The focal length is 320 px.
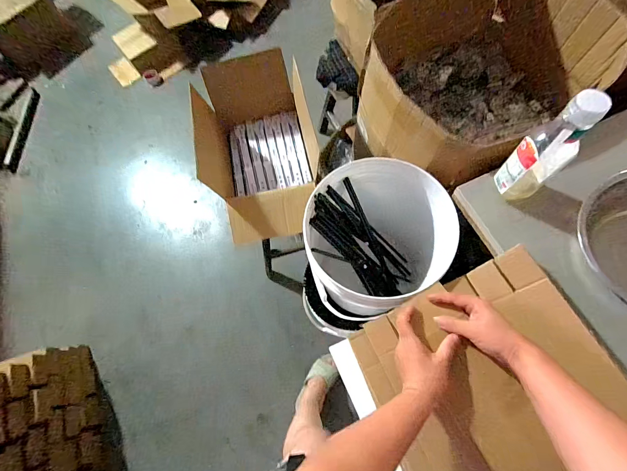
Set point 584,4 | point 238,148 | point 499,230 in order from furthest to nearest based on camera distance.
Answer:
point 238,148
point 584,4
point 499,230

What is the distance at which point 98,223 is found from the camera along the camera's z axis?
151.3 cm

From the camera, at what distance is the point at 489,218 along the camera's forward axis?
1.873 ft

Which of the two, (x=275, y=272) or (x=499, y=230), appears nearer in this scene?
(x=499, y=230)

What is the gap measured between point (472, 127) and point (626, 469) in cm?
81.7

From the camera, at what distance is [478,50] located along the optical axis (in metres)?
0.872

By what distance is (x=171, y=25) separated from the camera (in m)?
1.905

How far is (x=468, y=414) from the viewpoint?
1.458 feet

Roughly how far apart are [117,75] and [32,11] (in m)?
0.639

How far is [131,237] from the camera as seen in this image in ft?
4.961

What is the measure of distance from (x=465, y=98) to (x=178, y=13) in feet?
6.035

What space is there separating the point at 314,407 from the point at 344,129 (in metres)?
0.952

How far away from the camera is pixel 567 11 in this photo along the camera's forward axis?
2.378ft

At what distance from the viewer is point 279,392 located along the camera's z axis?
4.229ft

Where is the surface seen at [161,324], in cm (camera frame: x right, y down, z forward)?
(-66.0, 38.7, 138.1)

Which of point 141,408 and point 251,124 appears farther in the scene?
point 141,408

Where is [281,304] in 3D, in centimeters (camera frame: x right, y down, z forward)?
(-14.1, 30.0, 138.8)

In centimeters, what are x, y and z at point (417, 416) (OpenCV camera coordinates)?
(13.4, 23.3, 40.9)

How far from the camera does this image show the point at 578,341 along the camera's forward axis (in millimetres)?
452

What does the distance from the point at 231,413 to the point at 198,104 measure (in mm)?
1130

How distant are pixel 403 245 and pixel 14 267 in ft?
5.351

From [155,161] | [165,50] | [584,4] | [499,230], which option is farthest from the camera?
[165,50]

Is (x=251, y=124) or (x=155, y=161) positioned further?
(x=155, y=161)
